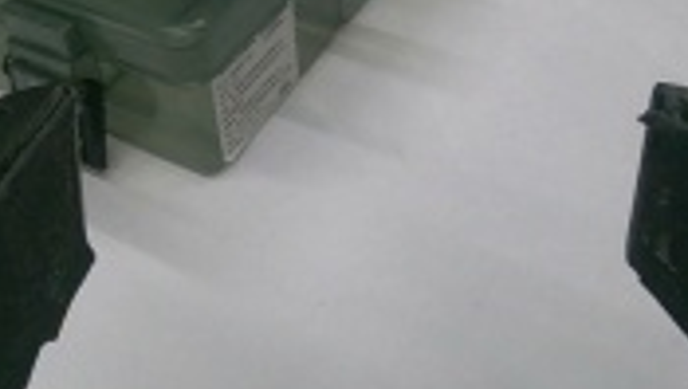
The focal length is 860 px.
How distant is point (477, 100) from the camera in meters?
0.220

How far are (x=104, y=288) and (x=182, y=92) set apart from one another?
0.046 meters

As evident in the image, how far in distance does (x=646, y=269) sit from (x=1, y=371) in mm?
69

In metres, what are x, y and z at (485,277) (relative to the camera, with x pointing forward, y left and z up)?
(0.184, -0.029, -0.017)

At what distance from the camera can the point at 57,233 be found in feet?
0.290

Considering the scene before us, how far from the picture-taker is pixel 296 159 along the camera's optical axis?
208 millimetres

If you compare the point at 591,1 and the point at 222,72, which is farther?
the point at 591,1

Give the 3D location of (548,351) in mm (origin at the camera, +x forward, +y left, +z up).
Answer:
(172, -39, -30)

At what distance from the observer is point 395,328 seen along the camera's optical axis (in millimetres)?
176

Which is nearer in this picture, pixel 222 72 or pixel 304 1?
pixel 222 72

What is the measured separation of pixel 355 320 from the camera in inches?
7.00

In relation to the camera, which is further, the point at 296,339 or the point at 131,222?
the point at 131,222

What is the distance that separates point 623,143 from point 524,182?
0.028m

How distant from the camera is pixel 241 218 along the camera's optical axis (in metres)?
0.196

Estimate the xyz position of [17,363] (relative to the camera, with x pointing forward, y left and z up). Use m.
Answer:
(0.079, 0.030, -0.016)

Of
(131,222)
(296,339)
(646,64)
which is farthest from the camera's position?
(646,64)

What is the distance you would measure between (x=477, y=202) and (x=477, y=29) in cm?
6.4

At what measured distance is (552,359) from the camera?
17.0 cm

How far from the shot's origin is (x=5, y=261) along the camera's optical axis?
0.076 metres

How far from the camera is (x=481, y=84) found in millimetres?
223

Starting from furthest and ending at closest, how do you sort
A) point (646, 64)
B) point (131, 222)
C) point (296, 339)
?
1. point (646, 64)
2. point (131, 222)
3. point (296, 339)

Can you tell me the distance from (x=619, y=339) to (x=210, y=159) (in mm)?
96
